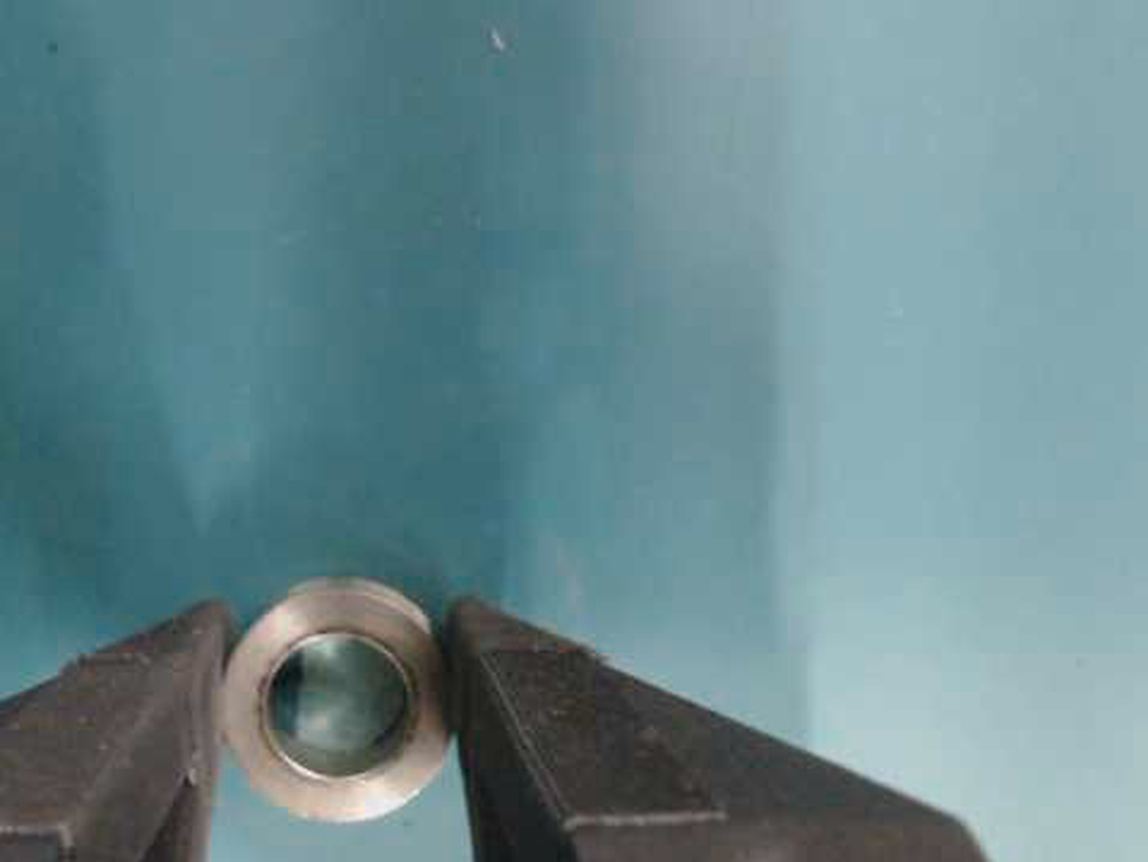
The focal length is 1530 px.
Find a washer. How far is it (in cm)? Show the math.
Location: (335, 791)
Endpoints: (320, 578), (341, 822)
Span in pixels = √((341 - 320)² + (822 - 578)²) = 245 px
Physical span ≈ 2.8 cm
Distance = focal length × physical span / span in pixels = 1530 × 2.8 / 245 = 17.5 cm
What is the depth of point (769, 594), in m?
0.158
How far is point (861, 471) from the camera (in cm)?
16.0
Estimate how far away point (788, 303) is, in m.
0.154
